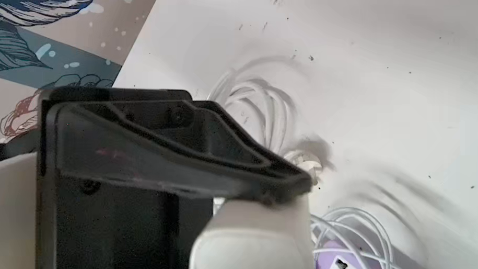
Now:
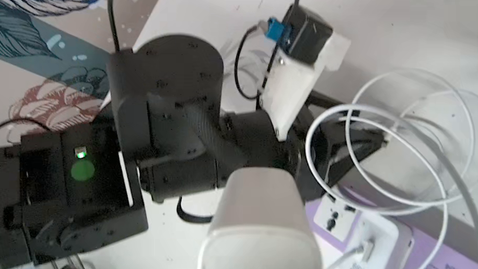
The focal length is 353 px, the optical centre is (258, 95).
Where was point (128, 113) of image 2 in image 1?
moved
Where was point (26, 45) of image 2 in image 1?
[14, 57]
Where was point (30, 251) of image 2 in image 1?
moved
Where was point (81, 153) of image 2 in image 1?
moved
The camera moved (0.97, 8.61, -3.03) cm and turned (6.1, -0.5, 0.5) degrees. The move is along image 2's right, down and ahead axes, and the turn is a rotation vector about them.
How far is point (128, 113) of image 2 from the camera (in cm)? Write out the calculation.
Match in image 1: it moved, so can't triangulate
Estimated depth ≈ 20.8 cm
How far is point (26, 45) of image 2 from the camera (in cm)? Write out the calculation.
Match in image 1: (14, 57)
Lens distortion: small
With the camera's turn undone = (14, 57) rotated by (-6.1, 0.5, -0.5) degrees = (20, 97)
Disparity in y = 97 - 45 = 52 px
Pixels from centre = 97 - 95 = 2 px
Depth = (focal length * move down - pixels from centre * move ahead) / disparity = (353 * 8.61 - 2 * (-3.03)) / 52 = (3039.33 - (-6.06)) / 52 = 3045.39 / 52 = 58.6 cm
